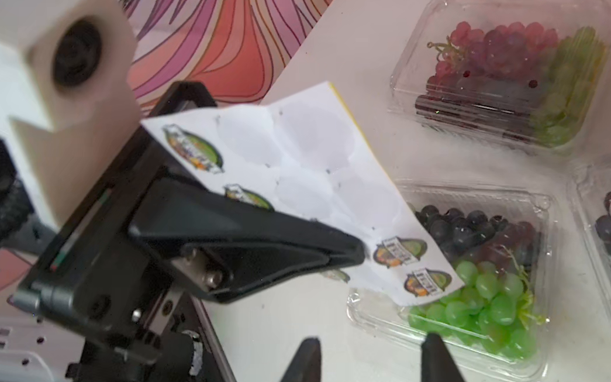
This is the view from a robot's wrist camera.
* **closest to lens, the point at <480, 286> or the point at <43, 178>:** point at <43, 178>
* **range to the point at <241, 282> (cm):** 18.4
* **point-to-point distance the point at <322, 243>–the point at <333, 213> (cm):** 1.3
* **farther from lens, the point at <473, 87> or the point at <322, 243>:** point at <473, 87>
